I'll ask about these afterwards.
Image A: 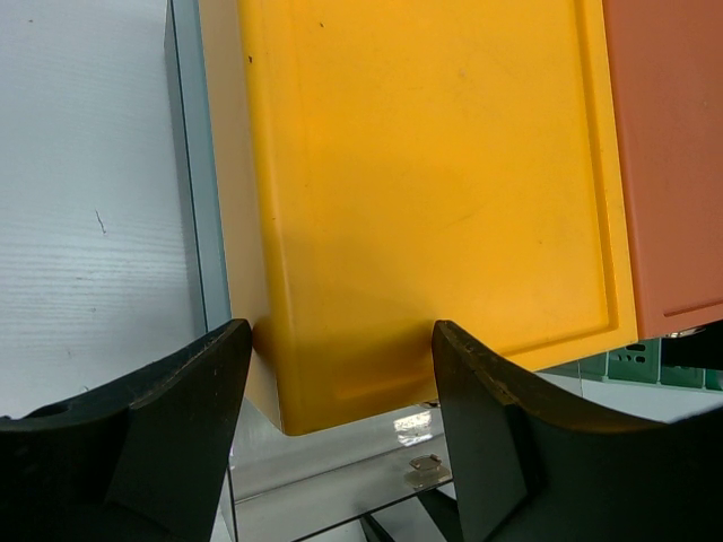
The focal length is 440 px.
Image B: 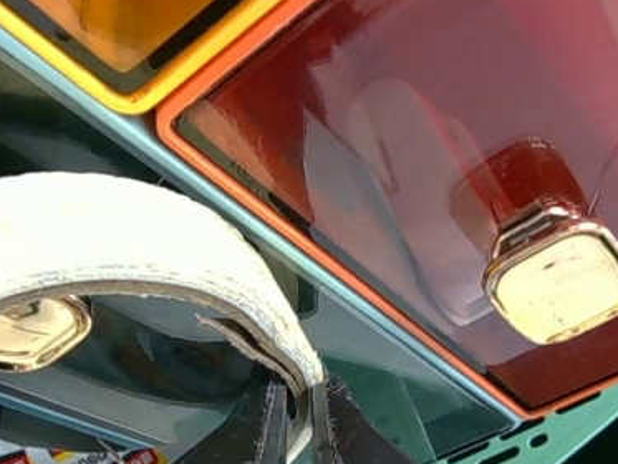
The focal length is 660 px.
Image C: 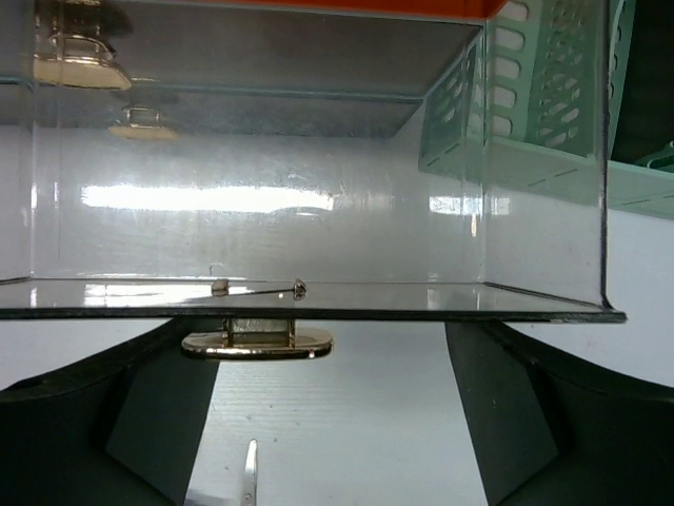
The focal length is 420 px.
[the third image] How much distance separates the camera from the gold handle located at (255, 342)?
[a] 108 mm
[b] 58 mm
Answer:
[a]
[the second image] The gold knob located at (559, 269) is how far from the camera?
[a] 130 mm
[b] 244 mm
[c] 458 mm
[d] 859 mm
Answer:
[a]
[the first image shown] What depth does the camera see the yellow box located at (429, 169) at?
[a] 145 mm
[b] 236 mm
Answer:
[a]
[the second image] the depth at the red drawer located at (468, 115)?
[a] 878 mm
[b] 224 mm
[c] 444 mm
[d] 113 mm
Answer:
[d]
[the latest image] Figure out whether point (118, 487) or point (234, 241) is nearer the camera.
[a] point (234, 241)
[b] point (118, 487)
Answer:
[b]
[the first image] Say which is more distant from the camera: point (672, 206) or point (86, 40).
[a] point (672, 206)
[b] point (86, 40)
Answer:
[b]
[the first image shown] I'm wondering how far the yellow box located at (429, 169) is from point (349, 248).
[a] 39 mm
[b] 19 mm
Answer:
[a]
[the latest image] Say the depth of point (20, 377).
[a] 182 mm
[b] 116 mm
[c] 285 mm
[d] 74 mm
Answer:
[c]
